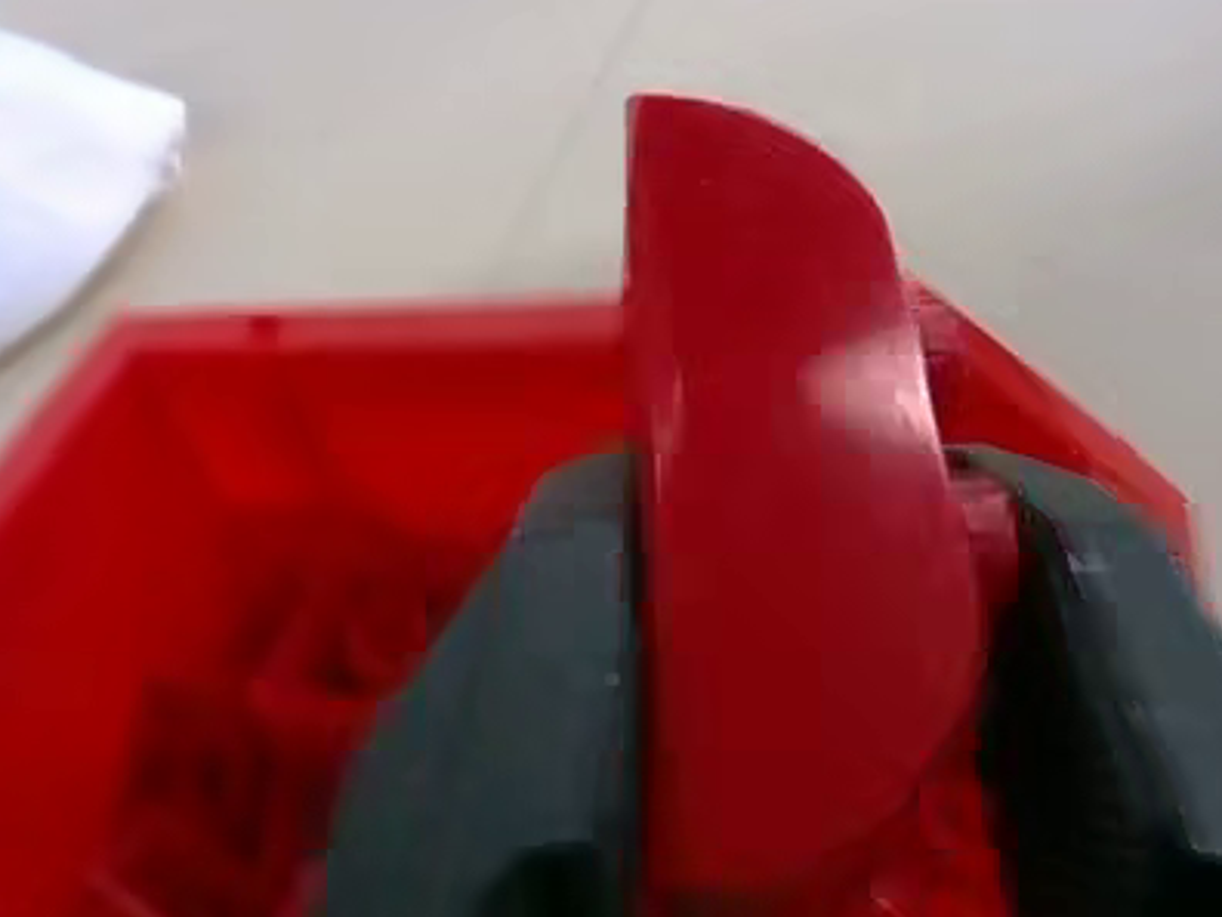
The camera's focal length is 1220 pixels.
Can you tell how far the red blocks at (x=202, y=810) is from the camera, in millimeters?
206 mm.
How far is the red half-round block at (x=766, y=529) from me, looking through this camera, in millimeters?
70 mm.
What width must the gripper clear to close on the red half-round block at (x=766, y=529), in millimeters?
19 mm.
